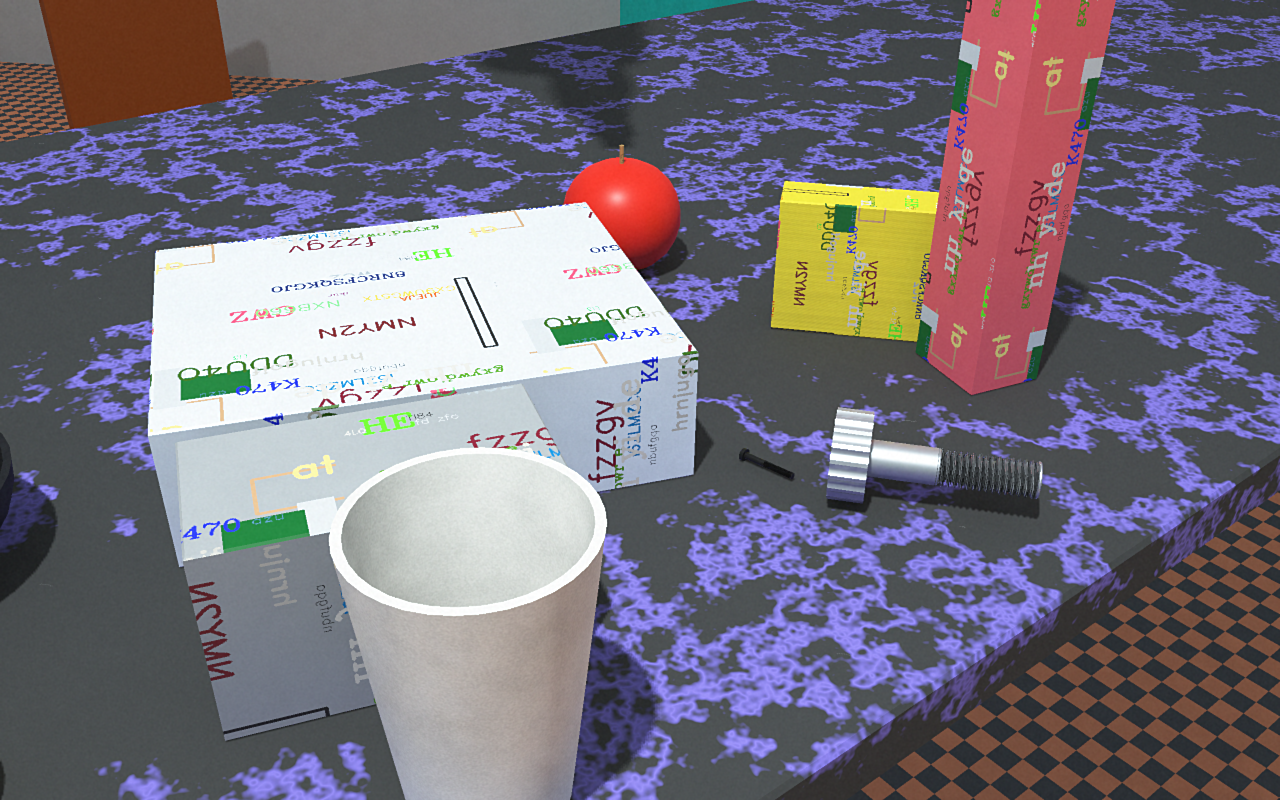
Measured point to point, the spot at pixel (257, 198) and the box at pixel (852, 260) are 15.8 inches apart.
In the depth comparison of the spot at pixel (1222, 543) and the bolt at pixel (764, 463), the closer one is the bolt at pixel (764, 463).
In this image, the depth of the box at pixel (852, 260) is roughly 24.0 inches.
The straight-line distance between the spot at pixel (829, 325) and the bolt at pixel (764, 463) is 5.3 inches.
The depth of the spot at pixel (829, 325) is 24.8 inches.
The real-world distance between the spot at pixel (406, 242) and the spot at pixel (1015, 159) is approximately 11.1 inches.
